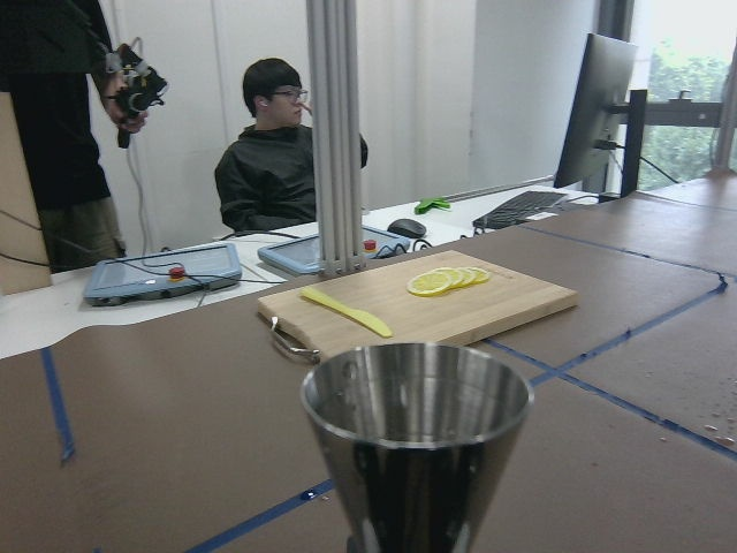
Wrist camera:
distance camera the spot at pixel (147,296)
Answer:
103.1 centimeters.
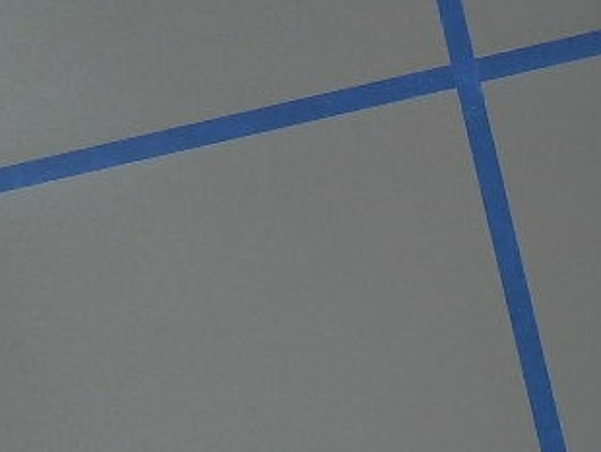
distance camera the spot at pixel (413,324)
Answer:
36.1 centimeters.
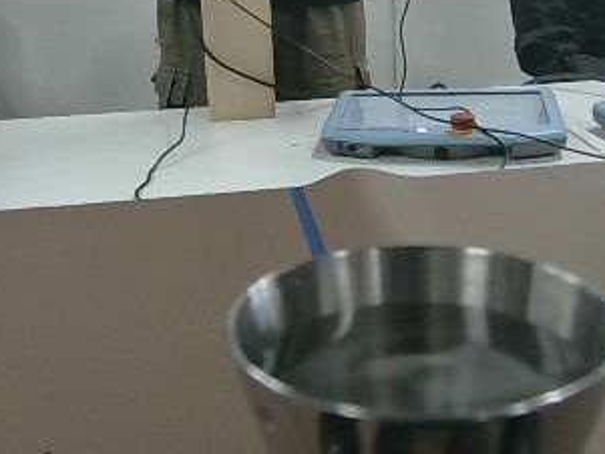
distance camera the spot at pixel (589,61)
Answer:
183.2 centimeters.
